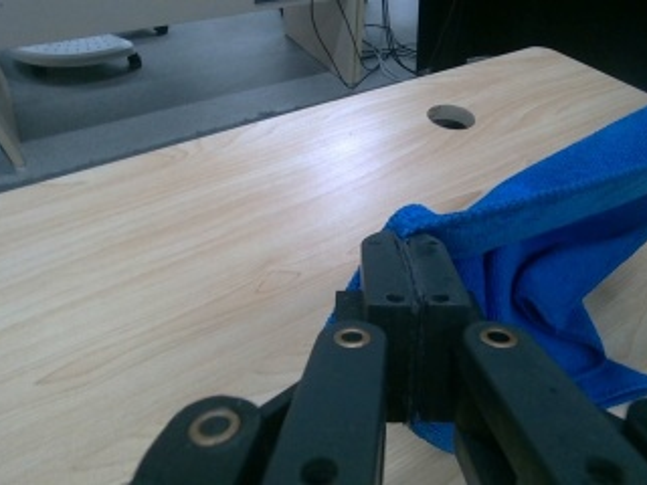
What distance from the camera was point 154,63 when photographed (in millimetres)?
1781

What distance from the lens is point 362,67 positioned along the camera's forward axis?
175.6cm

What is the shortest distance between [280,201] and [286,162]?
50 mm

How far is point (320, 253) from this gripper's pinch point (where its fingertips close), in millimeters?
198

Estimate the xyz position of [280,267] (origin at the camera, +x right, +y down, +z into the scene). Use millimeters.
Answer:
(-29, 17, 300)

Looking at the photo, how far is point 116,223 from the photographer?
1.080 ft

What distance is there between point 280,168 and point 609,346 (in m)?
0.274

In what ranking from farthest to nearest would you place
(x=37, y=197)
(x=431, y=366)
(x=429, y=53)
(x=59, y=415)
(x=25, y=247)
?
(x=429, y=53) → (x=37, y=197) → (x=25, y=247) → (x=59, y=415) → (x=431, y=366)

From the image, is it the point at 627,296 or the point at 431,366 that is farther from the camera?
the point at 627,296

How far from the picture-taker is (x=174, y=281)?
11.50 inches

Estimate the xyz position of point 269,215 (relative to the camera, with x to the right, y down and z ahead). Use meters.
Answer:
(-0.040, -0.021, 0.336)

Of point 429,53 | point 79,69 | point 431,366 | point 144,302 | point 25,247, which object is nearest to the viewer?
point 431,366

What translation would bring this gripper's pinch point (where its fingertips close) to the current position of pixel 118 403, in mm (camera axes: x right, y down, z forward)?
(-124, 77, 123)

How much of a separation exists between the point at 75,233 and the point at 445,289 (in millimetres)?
310

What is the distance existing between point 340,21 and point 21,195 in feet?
4.997

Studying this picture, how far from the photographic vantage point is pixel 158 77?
1.696 m

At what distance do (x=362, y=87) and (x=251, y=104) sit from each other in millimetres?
425

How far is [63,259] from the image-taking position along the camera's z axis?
0.304 m

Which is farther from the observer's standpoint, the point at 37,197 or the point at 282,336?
the point at 37,197

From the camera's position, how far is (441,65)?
1520 mm

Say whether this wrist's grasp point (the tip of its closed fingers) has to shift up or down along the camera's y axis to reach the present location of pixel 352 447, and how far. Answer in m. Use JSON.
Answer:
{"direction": "down", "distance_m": 0.016}

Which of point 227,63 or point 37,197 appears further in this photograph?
point 227,63

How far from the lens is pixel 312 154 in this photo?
1.287 ft

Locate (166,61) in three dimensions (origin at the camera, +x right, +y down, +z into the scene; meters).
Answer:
(-0.622, -0.723, 1.793)

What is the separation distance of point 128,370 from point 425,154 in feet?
0.953

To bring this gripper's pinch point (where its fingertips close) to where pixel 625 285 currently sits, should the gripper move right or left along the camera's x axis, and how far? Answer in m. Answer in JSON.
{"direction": "right", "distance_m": 0.193}

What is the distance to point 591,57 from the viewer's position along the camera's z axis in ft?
3.823
